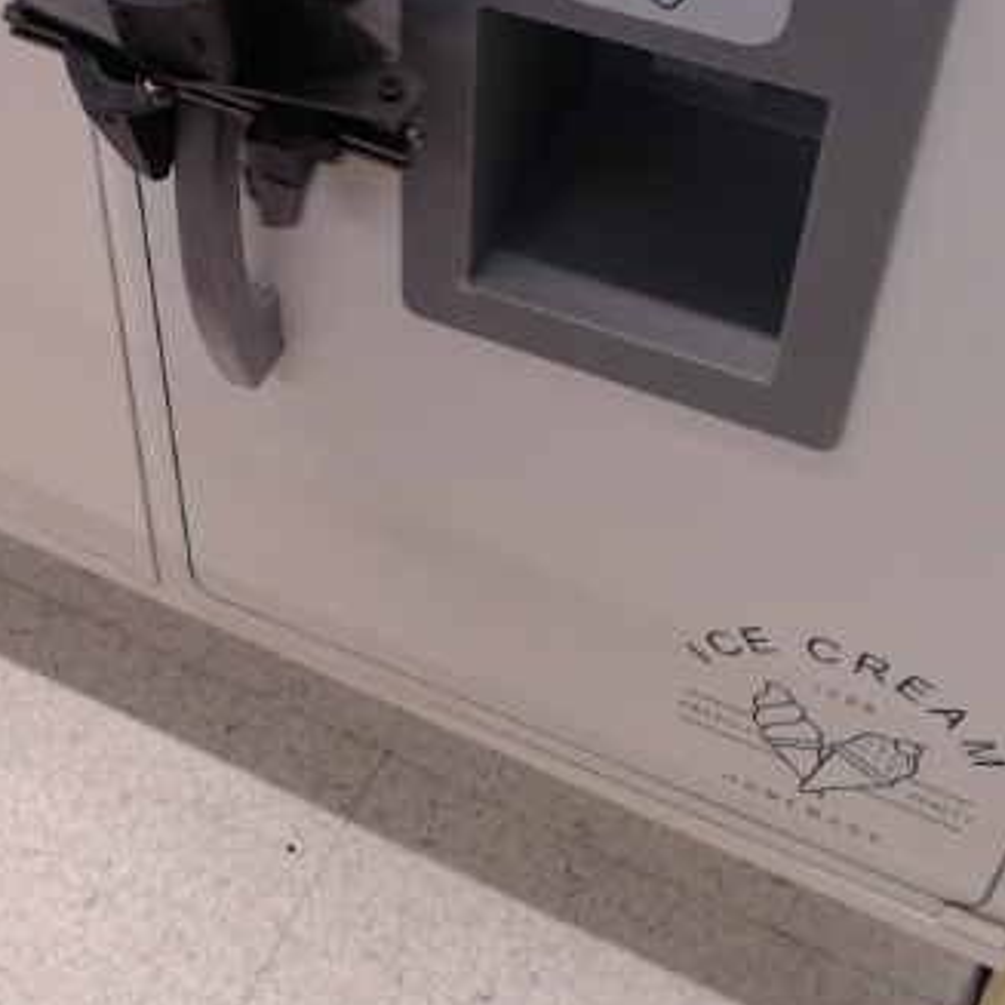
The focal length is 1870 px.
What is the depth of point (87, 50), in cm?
42.2
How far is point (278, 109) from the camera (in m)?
0.411
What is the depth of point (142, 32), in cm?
39.2
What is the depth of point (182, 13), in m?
0.376
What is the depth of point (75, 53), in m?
0.422
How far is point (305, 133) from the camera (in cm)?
40.9
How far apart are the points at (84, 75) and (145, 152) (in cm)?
3.6
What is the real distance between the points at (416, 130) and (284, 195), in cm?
3.8
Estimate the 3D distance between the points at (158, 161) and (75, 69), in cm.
4.8
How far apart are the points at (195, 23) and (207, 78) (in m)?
0.024
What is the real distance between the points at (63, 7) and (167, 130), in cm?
6.0
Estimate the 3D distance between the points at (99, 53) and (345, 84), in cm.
6.1
